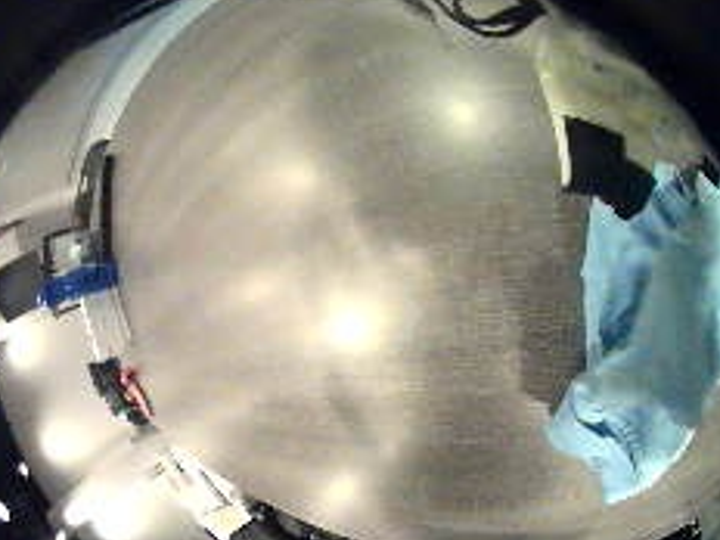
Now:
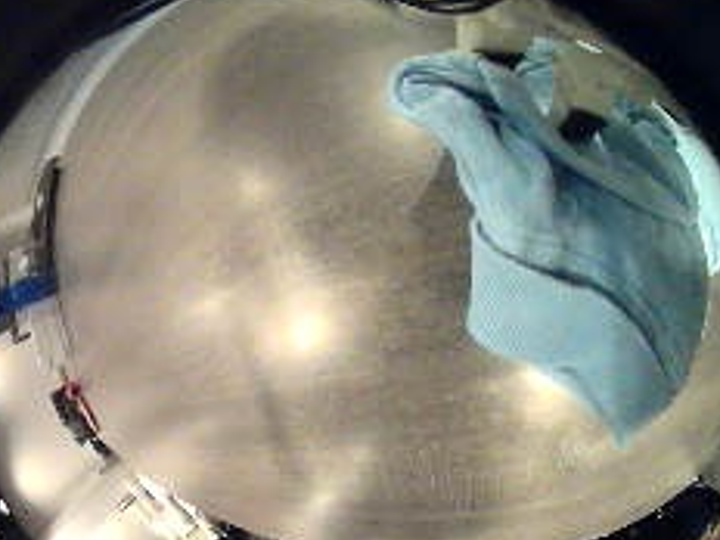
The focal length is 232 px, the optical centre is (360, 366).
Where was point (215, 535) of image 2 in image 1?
[249, 516]
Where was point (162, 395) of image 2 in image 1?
[276, 418]
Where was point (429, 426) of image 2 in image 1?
[521, 476]
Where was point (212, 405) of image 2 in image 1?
[341, 438]
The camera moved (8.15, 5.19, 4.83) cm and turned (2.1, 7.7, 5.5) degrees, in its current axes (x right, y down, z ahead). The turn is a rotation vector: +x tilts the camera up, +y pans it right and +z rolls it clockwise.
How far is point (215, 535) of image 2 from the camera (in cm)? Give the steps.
Same point in image 1: (249, 516)
Lens distortion: too large to triangulate
Estimated depth ≈ 91.3 cm
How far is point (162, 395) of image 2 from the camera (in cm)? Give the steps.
Same point in image 1: (276, 418)
Lens distortion: too large to triangulate
Estimated depth ≈ 20.0 cm
